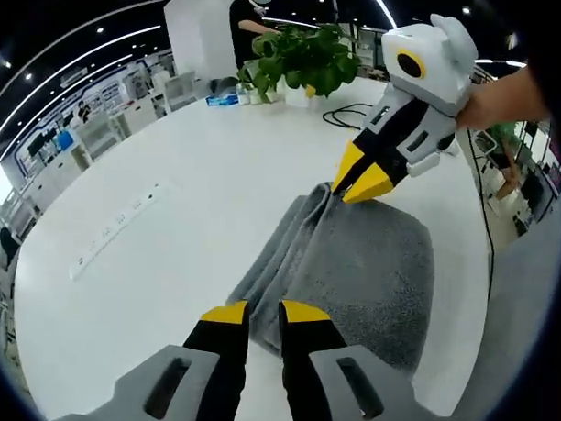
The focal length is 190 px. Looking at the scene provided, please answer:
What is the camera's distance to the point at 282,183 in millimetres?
305

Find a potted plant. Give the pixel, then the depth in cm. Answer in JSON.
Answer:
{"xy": [302, 55], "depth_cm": 40.7}

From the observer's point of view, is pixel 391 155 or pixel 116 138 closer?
pixel 391 155

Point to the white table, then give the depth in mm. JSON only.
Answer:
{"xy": [169, 221], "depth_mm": 264}

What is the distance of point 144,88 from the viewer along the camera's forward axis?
2.00 m

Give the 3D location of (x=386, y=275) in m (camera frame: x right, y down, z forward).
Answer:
(0.081, 0.049, 0.126)

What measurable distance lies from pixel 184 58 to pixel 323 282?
3.84 meters

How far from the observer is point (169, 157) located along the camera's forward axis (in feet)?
1.36

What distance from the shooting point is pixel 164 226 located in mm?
257

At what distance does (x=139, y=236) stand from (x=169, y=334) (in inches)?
6.59

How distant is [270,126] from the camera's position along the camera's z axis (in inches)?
18.70

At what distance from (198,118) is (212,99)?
0.563 feet

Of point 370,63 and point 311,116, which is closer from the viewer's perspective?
point 311,116

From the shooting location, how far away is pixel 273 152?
0.37 metres

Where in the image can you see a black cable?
(352, 110)

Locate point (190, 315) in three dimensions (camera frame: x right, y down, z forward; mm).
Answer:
(-95, 112, 168)

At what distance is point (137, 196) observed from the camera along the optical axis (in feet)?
1.04

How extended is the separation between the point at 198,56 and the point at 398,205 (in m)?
3.42

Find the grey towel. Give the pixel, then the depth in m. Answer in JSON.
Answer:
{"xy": [362, 266], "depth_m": 0.134}

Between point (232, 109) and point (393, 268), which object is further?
point (232, 109)

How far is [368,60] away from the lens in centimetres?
460.8
